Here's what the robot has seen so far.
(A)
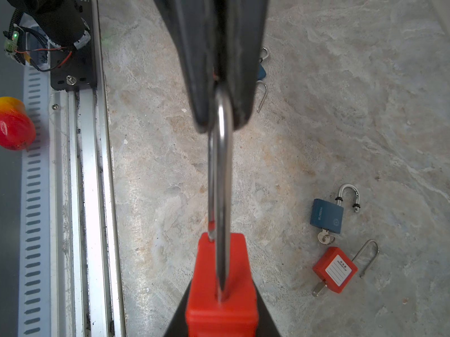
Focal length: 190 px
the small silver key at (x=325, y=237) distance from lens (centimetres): 30
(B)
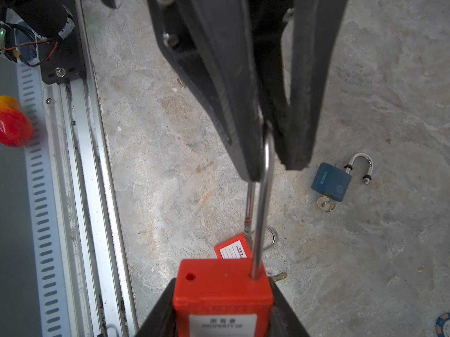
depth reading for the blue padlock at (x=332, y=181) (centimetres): 28
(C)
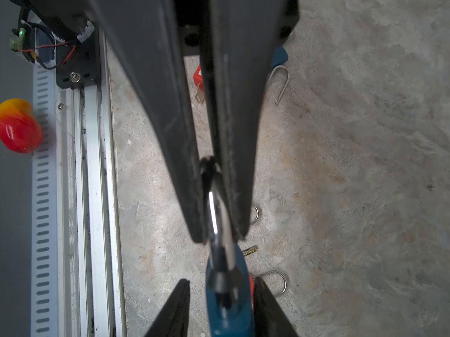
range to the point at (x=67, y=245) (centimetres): 26
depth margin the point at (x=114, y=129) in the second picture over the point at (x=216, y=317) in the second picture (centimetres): 25
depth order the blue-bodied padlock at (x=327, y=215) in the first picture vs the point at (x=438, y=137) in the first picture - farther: point at (x=438, y=137) in the first picture
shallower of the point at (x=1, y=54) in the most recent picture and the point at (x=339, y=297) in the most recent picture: point at (x=339, y=297) in the most recent picture
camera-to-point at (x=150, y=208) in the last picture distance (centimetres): 27
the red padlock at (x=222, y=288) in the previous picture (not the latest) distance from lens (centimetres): 7
